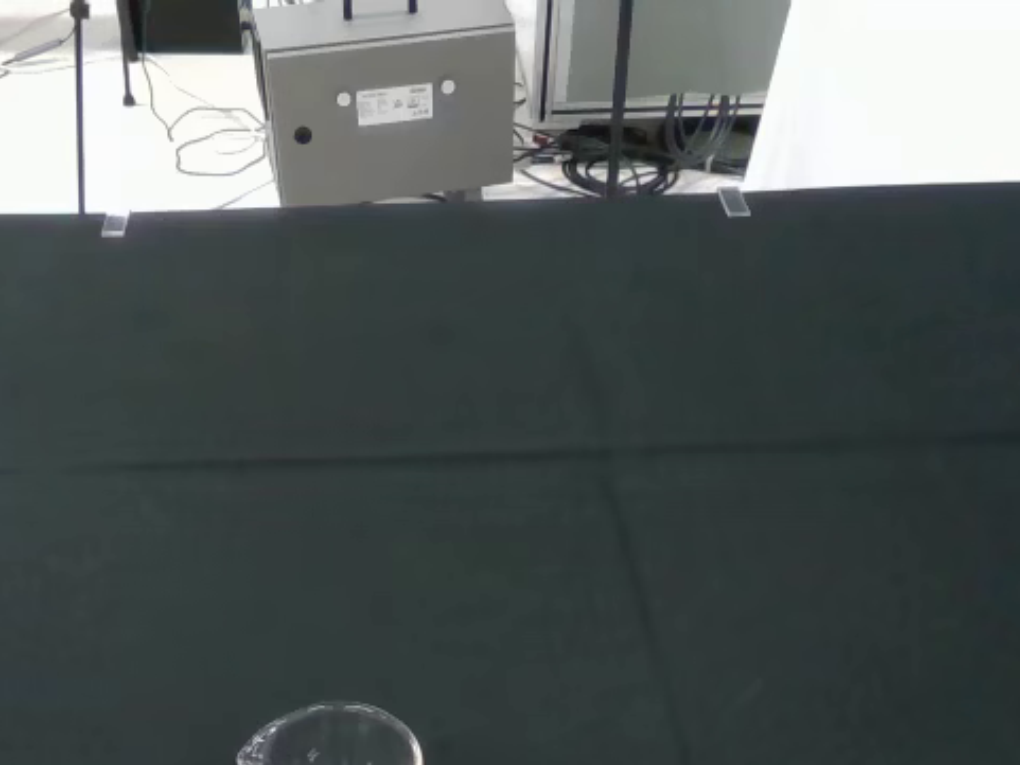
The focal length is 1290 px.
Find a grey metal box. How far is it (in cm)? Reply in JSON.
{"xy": [382, 96], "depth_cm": 202.6}
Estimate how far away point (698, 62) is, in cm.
219.8
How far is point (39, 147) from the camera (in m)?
2.55
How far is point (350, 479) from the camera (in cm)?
78.3
